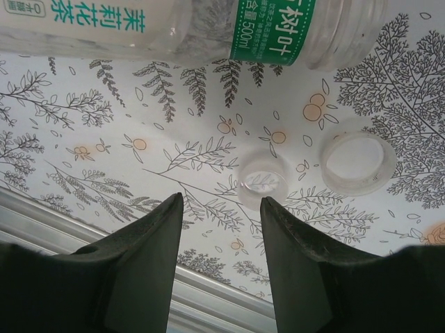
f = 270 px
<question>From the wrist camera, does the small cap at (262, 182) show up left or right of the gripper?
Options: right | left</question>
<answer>right</answer>
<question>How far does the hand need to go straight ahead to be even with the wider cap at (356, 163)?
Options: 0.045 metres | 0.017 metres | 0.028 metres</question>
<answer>0.028 metres</answer>
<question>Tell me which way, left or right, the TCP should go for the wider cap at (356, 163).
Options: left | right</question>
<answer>right</answer>
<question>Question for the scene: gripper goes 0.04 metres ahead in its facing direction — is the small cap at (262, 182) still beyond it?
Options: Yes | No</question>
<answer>No</answer>
